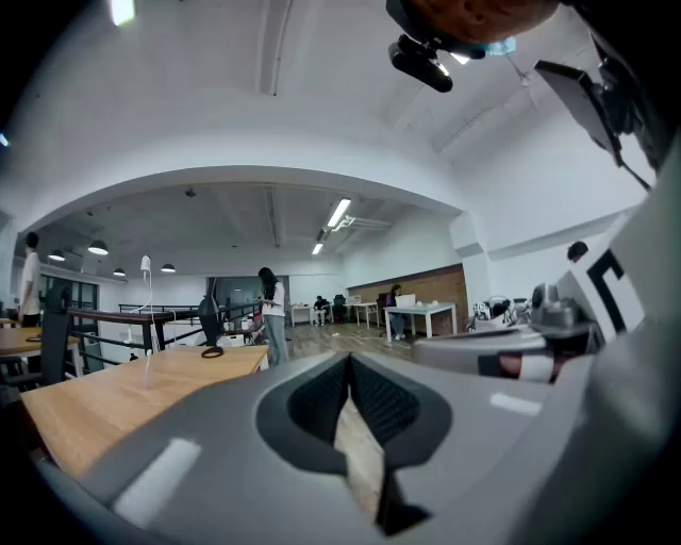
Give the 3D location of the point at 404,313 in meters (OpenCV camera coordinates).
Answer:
(1.427, 0.993, 3.634)

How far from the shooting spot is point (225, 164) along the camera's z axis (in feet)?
3.161

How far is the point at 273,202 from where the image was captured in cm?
340.5

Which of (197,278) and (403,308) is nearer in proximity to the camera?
(403,308)

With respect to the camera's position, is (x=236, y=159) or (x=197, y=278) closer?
(x=236, y=159)

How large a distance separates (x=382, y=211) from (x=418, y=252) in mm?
1585

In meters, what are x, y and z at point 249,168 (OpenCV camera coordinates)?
(-0.781, -0.847, 1.063)

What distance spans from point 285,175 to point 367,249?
4.169 m

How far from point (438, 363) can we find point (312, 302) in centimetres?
636.4

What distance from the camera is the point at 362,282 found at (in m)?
5.560

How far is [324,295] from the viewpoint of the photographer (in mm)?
6395

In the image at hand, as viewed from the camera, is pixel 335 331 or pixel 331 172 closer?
pixel 331 172

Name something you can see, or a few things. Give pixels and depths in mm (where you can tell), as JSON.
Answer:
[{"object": "thin white toothbrush", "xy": [146, 263]}, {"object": "person", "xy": [273, 310], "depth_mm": 2080}]

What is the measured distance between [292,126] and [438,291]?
342.9cm

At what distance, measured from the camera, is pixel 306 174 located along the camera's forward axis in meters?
1.256

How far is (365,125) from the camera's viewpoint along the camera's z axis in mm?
1558

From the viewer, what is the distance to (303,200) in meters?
3.686

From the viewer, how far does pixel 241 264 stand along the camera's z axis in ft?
17.657
